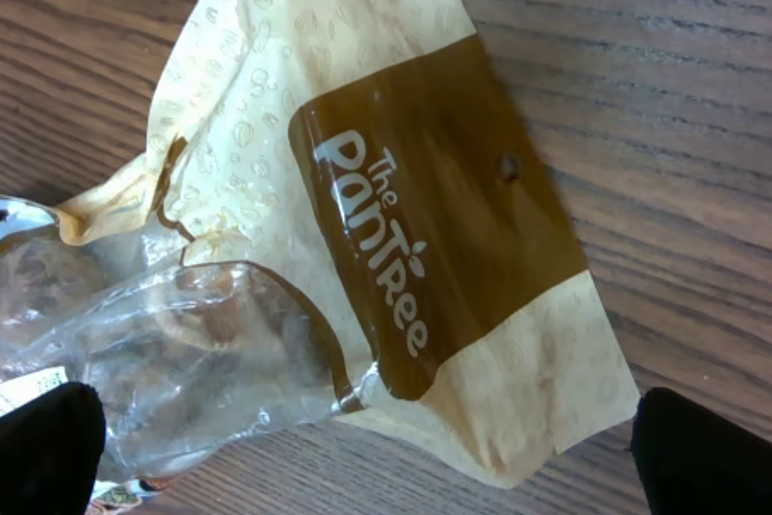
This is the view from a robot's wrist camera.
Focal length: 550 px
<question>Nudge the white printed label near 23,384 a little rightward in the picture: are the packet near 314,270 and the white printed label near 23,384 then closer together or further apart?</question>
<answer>closer together</answer>
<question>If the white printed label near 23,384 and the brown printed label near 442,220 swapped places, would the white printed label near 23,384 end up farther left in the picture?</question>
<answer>no</answer>
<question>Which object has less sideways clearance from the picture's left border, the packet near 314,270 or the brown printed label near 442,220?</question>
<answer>the packet</answer>
